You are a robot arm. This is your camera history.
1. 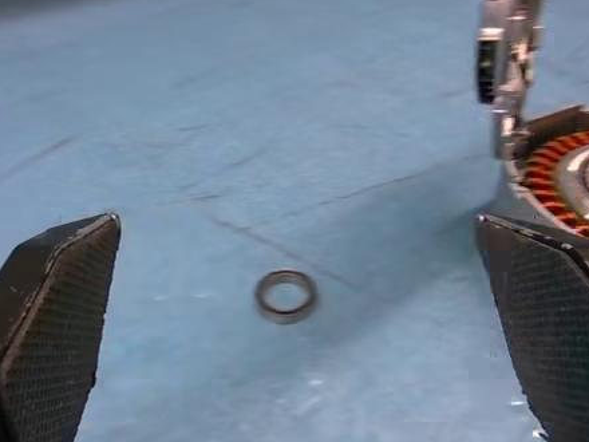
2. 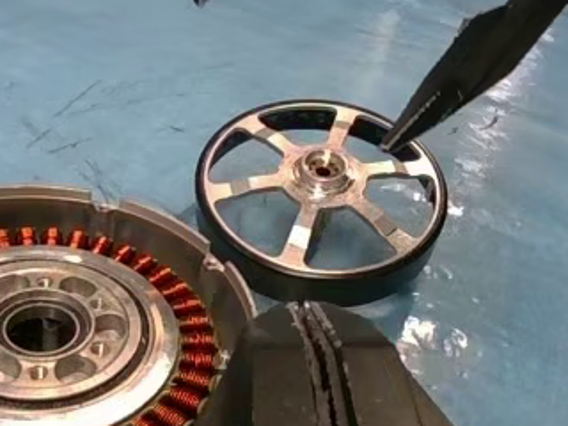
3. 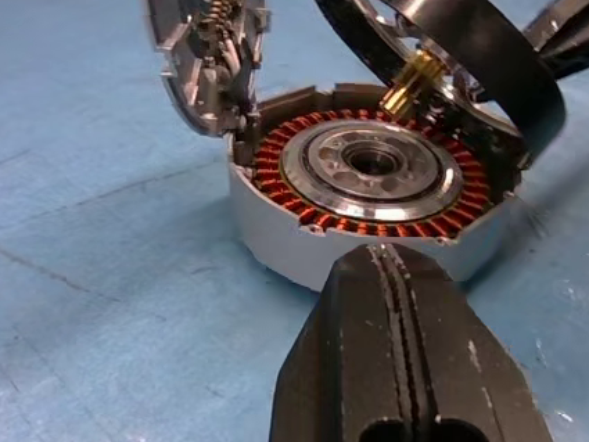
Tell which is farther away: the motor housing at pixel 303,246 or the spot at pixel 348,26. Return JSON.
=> {"answer": "spot at pixel 348,26"}
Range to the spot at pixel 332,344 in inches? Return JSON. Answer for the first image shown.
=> {"answer_in": 6.7}
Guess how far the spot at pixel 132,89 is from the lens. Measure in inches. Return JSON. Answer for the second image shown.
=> {"answer_in": 13.1}
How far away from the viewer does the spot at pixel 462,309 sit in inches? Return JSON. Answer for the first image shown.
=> {"answer_in": 7.0}
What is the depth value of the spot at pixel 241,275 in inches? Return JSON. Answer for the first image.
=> {"answer_in": 7.5}
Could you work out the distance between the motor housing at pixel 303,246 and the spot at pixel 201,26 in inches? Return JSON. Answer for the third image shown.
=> {"answer_in": 2.6}
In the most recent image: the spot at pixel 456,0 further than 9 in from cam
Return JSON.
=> {"answer": false}
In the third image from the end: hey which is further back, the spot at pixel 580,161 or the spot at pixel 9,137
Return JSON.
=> {"answer": "spot at pixel 9,137"}
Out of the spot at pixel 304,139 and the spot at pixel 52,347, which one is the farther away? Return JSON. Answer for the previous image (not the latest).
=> {"answer": "spot at pixel 304,139"}
